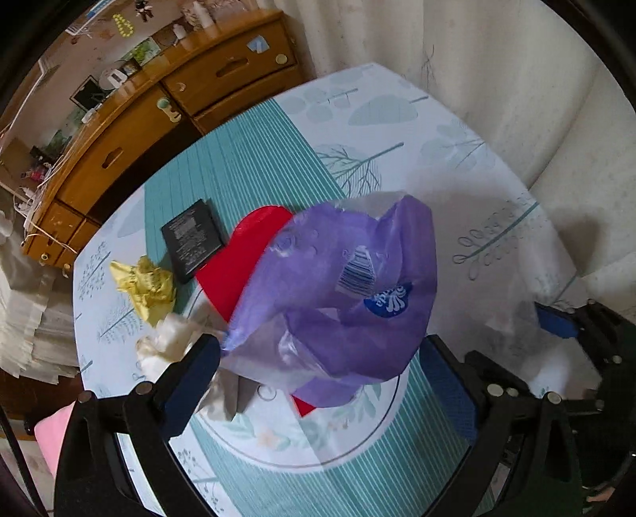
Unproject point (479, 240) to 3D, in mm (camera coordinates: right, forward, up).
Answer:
(137, 173, 25)

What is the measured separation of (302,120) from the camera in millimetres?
249

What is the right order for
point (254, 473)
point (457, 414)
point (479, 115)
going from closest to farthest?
point (457, 414) → point (254, 473) → point (479, 115)

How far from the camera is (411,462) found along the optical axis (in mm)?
135

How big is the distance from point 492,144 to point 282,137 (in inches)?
10.00

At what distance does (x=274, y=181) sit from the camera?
0.750 ft

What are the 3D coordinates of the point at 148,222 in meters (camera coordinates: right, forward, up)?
(-0.216, 0.256, 0.060)

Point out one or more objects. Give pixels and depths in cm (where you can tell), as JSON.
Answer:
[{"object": "flat black box", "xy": [192, 238], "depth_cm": 21.8}, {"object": "table", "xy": [397, 119], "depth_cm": 22.5}, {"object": "white tissue wad", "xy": [167, 342], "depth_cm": 13.9}, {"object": "crumpled purple plastic bag", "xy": [342, 294]}, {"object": "yellow paper ball", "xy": [147, 286], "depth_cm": 17.8}, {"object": "red heart-shaped sheet", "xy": [246, 254], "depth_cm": 18.0}]

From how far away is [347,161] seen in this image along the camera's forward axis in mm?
219

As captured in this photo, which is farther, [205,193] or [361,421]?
[205,193]

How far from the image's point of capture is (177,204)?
0.252m

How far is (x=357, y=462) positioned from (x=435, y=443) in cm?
6.1

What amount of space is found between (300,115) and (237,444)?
352 millimetres

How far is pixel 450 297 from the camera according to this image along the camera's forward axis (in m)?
0.167

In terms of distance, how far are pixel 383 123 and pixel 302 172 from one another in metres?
0.108

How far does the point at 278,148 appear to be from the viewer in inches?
9.53

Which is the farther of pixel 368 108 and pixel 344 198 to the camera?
pixel 368 108

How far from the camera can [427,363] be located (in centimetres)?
10.2
